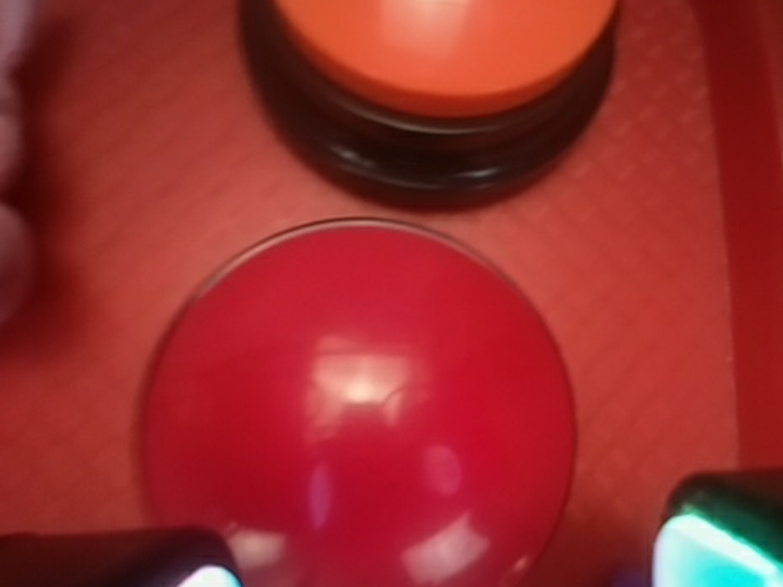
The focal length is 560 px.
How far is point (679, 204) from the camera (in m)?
0.14
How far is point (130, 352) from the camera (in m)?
0.12
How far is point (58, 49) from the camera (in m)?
0.12
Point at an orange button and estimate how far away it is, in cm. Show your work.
Position in the image: (426, 32)
Edge pixels: (292, 33), (600, 33)
Size in pixels = 600 − 292 = 308 px
Physical size ≈ 5.8 cm
Depth = focal length × physical size / size in pixels = 560 × 5.8 / 308 = 10.5 cm
